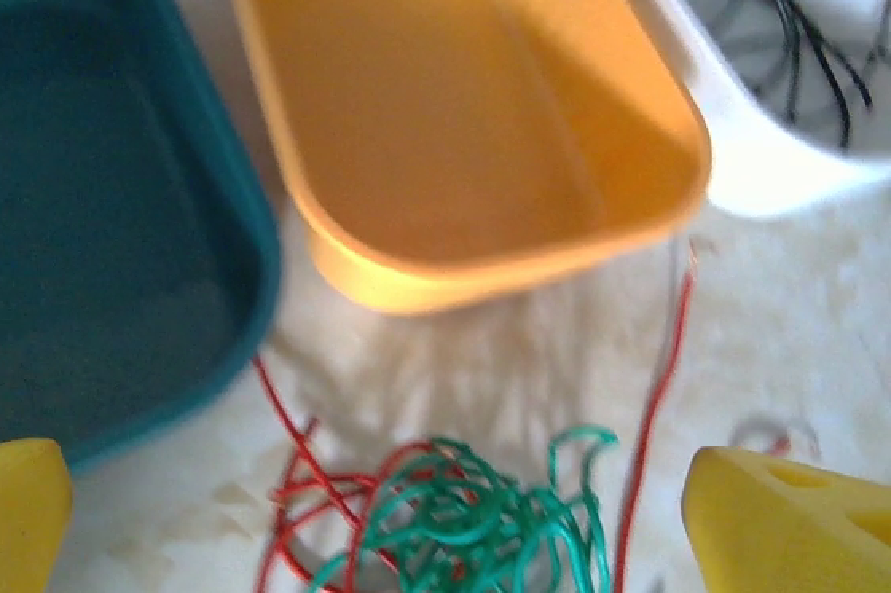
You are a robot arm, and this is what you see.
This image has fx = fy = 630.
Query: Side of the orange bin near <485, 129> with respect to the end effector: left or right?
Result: Looks like right.
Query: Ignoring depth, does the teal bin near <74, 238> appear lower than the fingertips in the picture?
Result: No.
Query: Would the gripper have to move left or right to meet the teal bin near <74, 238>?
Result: The answer is left.
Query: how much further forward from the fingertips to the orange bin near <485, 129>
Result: 227 mm in the pointing direction.
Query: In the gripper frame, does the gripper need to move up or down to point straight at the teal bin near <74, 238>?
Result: Move the gripper down.
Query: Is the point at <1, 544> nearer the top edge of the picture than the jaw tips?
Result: No.
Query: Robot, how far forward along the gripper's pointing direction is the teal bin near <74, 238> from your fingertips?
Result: Close to 152 mm.
